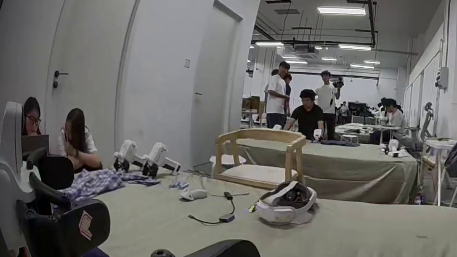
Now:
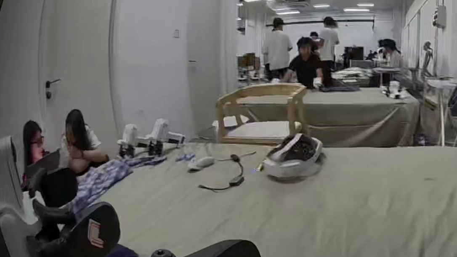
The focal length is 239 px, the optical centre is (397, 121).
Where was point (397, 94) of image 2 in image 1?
[396, 153]
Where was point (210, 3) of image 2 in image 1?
[223, 41]
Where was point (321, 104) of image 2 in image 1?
[319, 156]
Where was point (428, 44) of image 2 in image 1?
[429, 104]
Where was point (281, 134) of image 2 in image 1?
[276, 180]
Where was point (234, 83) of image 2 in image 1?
[236, 123]
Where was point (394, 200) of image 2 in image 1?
[384, 255]
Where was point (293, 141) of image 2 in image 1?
[288, 187]
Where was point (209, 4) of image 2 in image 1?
[222, 41]
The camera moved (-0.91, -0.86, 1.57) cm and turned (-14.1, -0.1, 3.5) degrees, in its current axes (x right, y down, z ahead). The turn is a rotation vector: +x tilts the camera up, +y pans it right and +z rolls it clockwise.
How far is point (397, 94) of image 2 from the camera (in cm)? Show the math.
Same point in image 1: (396, 153)
Lens distortion: small
With the camera's turn undone = (396, 153) rotated by (14.1, 0.1, -3.5) degrees = (397, 94)
Parallax in x = 397 − 397 = 0 px, too small to triangulate
Depth ≈ 244.8 cm
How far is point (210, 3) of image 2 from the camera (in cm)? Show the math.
Same point in image 1: (223, 41)
Lens distortion: too large to triangulate
Depth ≈ 248.9 cm
